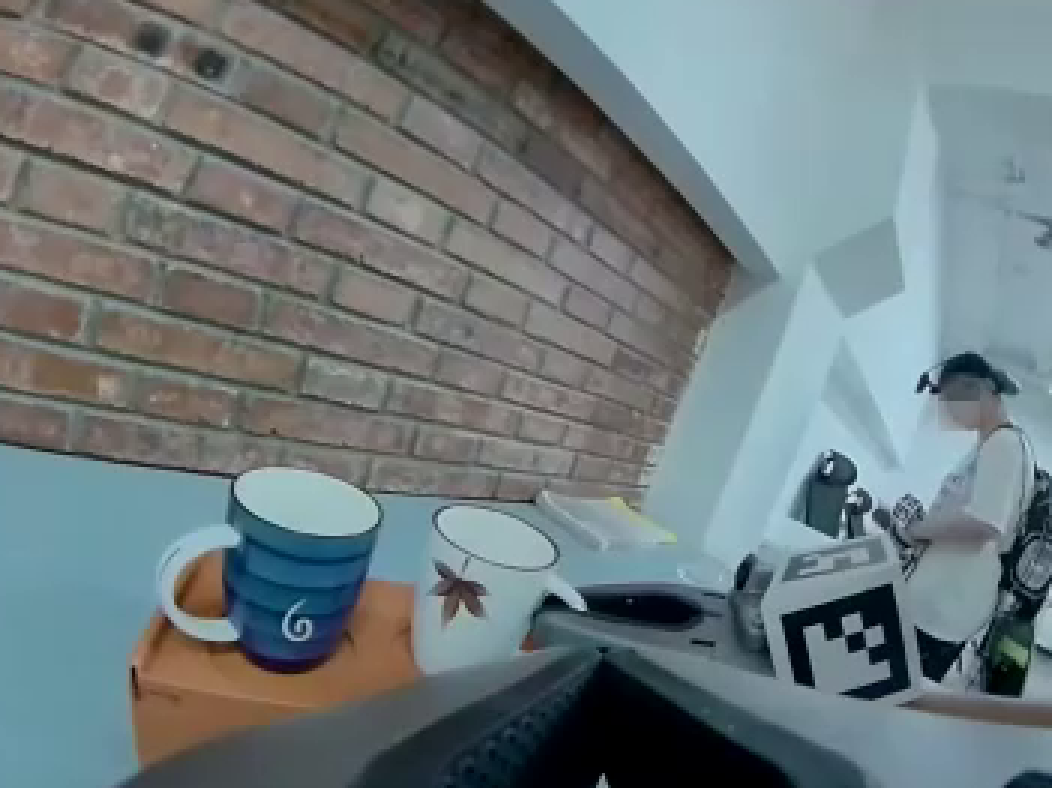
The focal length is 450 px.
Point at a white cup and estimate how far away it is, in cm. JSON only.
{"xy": [484, 582], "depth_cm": 21.9}
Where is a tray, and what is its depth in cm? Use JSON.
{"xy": [199, 696], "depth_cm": 15.2}
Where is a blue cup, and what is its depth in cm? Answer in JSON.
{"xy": [298, 534], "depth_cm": 17.3}
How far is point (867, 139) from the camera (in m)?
0.894
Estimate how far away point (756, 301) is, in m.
1.041
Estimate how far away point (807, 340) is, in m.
1.091
